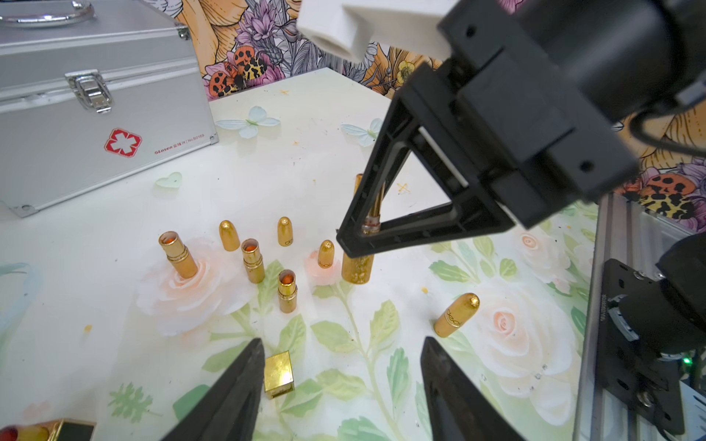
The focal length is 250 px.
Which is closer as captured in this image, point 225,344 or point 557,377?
point 225,344

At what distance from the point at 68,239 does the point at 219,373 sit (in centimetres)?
24.7

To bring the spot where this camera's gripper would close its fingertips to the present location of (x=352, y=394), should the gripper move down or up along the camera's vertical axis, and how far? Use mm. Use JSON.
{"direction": "down", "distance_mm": 109}

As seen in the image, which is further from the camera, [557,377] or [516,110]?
[557,377]

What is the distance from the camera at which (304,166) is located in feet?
1.435

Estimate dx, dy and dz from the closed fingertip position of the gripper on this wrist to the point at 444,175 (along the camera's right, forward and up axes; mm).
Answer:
(44, 16, 66)

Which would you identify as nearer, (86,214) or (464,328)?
(464,328)

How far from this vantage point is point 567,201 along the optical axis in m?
0.083

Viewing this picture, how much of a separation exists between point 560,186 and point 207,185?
1.341 ft

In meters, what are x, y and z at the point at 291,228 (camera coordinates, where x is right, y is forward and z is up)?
(-0.069, 0.315, -0.018)

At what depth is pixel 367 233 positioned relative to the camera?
0.141 meters

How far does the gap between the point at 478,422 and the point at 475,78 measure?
0.090 m

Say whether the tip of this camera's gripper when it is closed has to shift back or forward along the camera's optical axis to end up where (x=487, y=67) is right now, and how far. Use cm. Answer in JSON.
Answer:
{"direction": "back", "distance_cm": 1.8}

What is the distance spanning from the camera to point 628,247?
0.409m

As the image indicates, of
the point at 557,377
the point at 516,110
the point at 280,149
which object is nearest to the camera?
the point at 516,110

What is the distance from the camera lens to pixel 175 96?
0.354 m

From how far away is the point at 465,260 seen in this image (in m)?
0.350

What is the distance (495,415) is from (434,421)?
0.032m

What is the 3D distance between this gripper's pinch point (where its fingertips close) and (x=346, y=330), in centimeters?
18.6

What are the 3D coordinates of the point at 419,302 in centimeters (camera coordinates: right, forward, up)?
(9.0, 30.0, -10.1)

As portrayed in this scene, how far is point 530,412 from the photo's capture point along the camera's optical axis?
242 mm

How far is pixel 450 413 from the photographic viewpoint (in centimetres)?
7.8

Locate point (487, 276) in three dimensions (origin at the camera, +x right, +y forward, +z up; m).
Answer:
(0.193, 0.337, -0.081)

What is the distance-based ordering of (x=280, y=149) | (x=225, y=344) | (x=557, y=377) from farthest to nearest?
1. (x=280, y=149)
2. (x=557, y=377)
3. (x=225, y=344)

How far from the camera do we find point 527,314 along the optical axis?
1.015 ft

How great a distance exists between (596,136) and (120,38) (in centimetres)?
42.8

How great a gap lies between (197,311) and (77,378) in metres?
0.097
